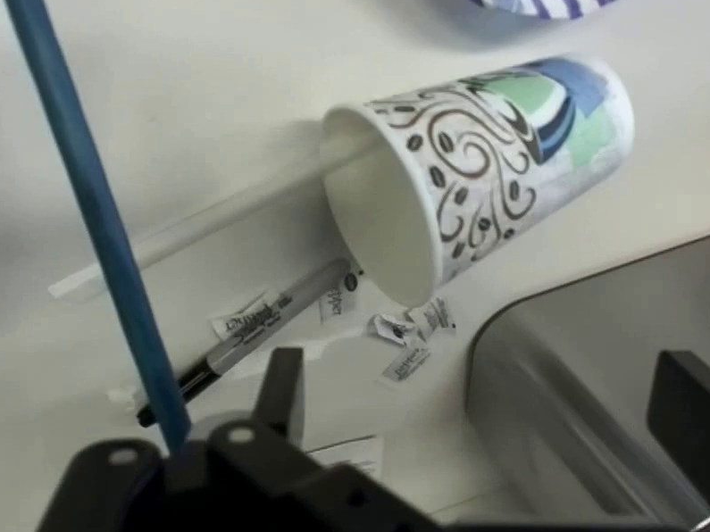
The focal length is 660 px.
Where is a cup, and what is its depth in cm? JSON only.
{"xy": [491, 169], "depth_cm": 23.5}
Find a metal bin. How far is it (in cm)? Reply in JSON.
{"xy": [598, 337], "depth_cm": 38.0}
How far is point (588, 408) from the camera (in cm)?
34.8
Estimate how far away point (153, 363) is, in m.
0.168
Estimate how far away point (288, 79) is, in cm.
26.6
